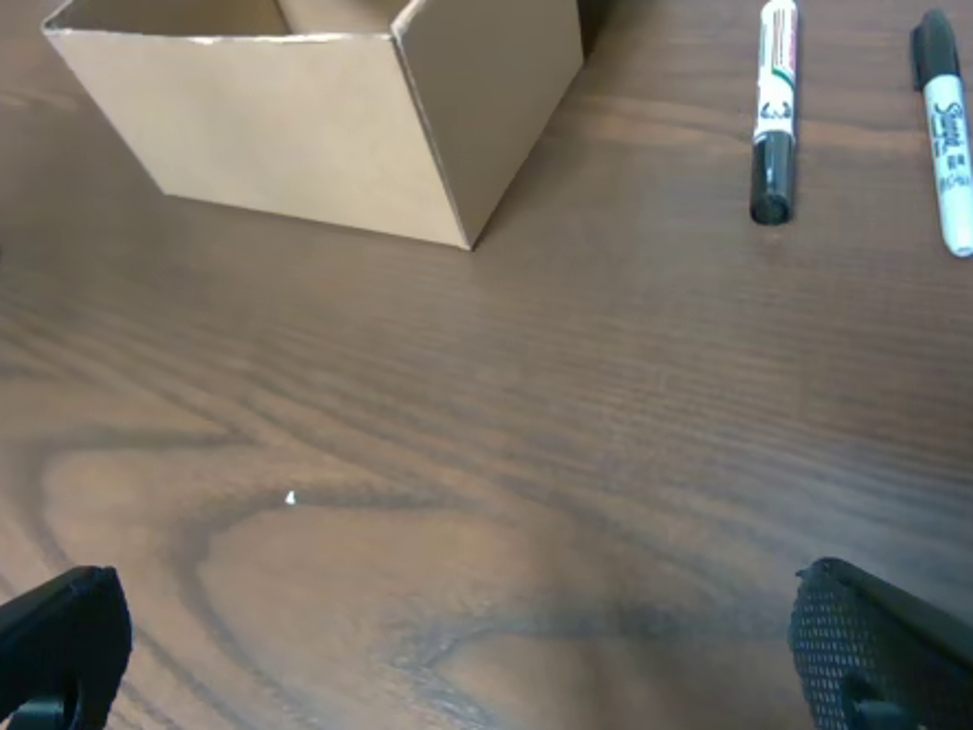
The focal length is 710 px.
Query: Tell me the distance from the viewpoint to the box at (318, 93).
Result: The range from the camera to the box is 249 millimeters.
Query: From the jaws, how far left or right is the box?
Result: The left-right offset of the box with respect to the end effector is 48 millimeters left.
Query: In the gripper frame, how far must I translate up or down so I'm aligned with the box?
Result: On the wrist cam picture, the box is away from where the fingers aim, vertically, by 52 millimeters up.
